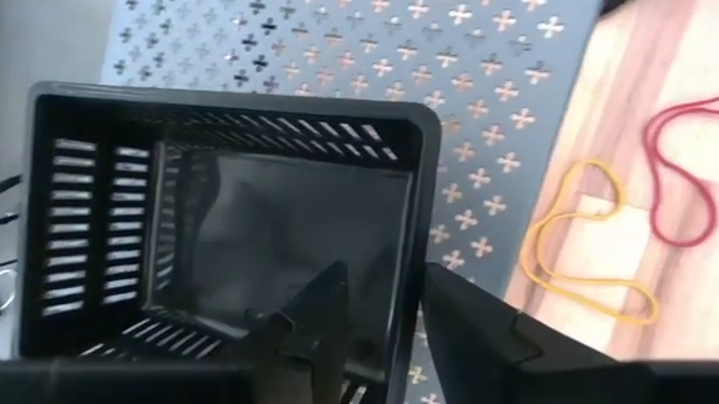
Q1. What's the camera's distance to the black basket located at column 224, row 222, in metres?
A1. 0.184 m

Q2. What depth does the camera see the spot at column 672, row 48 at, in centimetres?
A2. 24.4 cm

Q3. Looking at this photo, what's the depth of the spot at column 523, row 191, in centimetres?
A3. 14.5 cm

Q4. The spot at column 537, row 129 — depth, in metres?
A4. 0.144 m

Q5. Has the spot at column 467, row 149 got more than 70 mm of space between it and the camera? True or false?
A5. True

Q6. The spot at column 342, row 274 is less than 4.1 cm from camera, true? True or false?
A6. False

